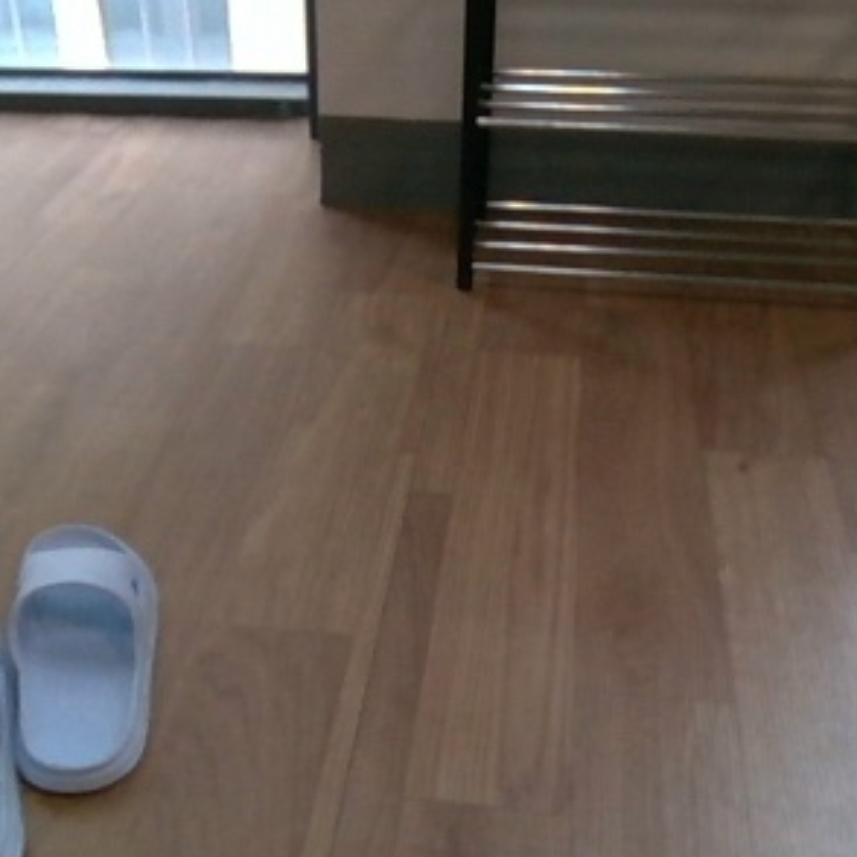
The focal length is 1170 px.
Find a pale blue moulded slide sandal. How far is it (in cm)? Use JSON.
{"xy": [83, 622], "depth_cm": 81.7}
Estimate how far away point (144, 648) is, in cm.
80.5
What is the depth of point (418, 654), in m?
0.82
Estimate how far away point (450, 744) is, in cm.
75.7
